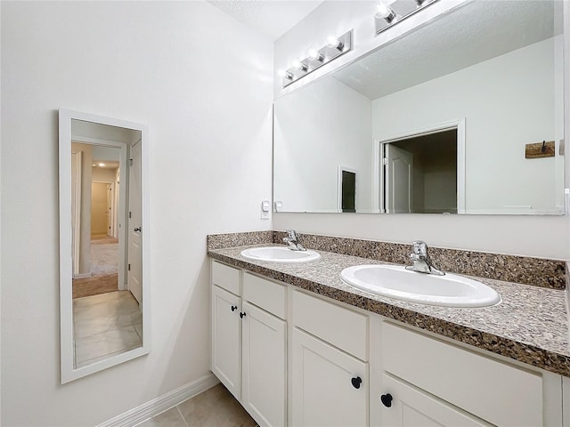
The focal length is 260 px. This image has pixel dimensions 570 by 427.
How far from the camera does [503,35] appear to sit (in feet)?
3.39

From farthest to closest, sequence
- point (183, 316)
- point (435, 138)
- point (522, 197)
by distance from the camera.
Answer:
1. point (183, 316)
2. point (435, 138)
3. point (522, 197)

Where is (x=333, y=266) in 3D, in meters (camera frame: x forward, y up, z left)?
(1.22, -0.25, -0.23)

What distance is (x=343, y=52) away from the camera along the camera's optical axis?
1.58 meters

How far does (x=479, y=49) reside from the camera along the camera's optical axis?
1.08 metres

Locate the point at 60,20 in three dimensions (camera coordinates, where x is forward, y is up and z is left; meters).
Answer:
(1.19, 0.89, 1.04)

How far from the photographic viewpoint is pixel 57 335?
117cm

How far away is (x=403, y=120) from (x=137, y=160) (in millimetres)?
1423

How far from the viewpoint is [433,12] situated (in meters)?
1.19

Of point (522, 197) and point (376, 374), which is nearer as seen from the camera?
point (376, 374)

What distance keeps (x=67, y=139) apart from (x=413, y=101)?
1.66m

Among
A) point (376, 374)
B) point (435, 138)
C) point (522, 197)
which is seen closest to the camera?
point (376, 374)

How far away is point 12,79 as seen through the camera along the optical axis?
1.08 m

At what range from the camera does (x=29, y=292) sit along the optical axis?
111cm

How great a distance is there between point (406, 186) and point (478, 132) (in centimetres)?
36

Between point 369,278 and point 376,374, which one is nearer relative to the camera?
point 376,374

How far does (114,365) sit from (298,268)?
42.8 inches

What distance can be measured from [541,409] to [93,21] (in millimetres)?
2131

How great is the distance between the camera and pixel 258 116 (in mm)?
1952

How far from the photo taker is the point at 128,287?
140cm

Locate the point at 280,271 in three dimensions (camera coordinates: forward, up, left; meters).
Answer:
(1.10, -0.25, 0.02)

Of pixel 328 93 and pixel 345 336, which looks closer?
pixel 345 336

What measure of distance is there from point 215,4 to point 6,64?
47.4 inches
